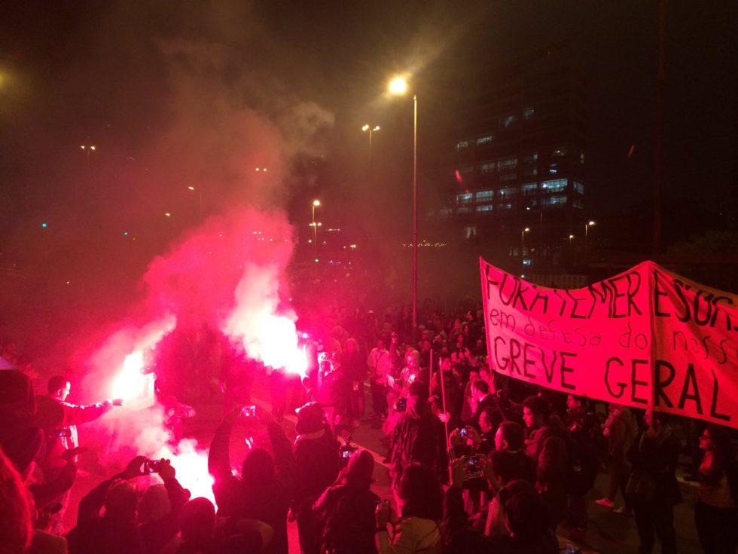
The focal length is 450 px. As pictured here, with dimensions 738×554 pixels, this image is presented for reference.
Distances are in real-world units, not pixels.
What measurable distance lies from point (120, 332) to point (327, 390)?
15.4 feet

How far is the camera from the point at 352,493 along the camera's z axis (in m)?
2.76

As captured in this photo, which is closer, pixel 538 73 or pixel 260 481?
pixel 260 481

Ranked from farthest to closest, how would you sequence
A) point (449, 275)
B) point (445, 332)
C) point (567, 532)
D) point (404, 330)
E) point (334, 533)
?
point (449, 275) > point (404, 330) > point (445, 332) > point (567, 532) > point (334, 533)

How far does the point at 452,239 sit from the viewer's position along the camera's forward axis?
121 ft

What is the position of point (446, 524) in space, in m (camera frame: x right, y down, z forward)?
(0.44, 1.42, 2.59)

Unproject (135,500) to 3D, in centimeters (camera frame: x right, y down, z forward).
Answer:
(-131, 125, 254)

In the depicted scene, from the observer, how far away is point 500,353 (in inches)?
204

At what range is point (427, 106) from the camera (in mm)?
62219

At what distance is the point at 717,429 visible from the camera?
3.83 meters

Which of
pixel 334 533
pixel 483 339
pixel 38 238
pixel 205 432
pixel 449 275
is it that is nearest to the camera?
pixel 334 533

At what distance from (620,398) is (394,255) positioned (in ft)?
93.4

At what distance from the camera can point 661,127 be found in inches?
237

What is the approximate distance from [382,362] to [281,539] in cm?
583

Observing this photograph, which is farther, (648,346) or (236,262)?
(236,262)

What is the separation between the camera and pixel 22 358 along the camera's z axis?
256 inches

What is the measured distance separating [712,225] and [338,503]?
60355mm

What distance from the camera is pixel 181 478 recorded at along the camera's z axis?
509 centimetres

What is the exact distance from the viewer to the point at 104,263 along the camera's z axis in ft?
68.5

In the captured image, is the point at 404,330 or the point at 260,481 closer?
the point at 260,481

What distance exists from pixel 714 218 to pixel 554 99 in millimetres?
24107

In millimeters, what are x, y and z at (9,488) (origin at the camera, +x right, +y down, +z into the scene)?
(-1277, 749, 1604)

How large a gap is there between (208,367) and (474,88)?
68.3 meters
